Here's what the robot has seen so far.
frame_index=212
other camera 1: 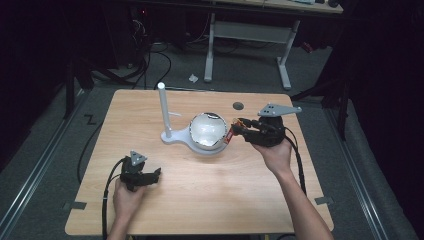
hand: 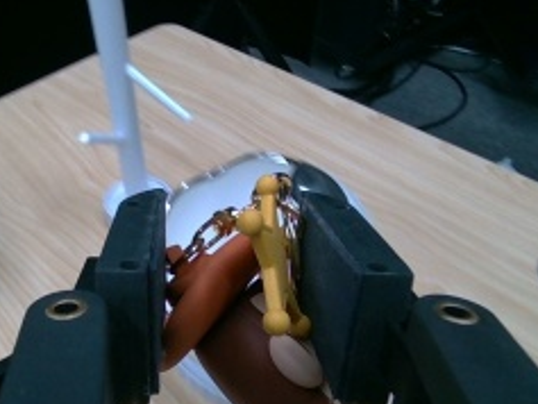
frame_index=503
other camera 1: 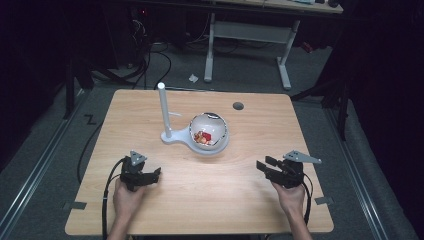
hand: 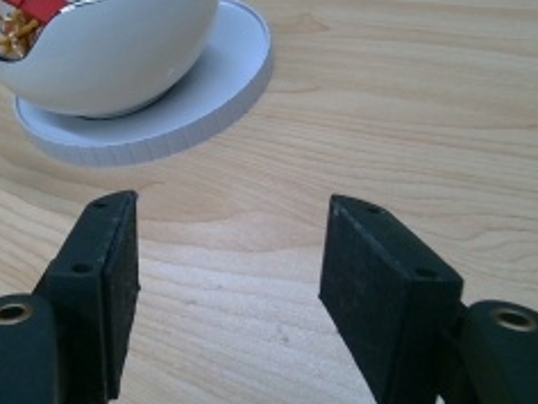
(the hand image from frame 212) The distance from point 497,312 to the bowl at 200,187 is 0.221 metres.
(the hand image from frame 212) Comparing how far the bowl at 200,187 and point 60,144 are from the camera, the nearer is the bowl at 200,187.
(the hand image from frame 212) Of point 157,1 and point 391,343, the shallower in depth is point 391,343.
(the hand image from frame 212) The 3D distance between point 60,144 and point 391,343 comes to 0.469 metres.
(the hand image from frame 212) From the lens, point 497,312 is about 0.361 metres away.
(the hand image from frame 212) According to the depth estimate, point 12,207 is 0.412 metres from the camera.
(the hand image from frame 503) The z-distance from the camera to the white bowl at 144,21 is 0.212 metres.
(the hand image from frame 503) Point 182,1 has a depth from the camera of 0.223 metres.
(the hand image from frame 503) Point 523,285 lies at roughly 0.197 metres from the camera.
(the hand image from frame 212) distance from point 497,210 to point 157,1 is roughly 1.155 metres
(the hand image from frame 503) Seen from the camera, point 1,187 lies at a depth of 0.264 metres.
